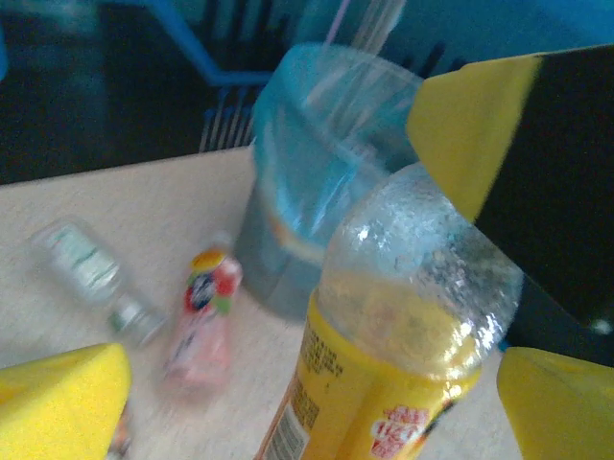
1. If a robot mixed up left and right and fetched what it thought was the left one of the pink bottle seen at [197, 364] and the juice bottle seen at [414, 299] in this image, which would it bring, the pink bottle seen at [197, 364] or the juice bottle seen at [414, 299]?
the juice bottle
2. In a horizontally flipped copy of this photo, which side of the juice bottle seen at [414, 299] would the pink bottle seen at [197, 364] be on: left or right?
right
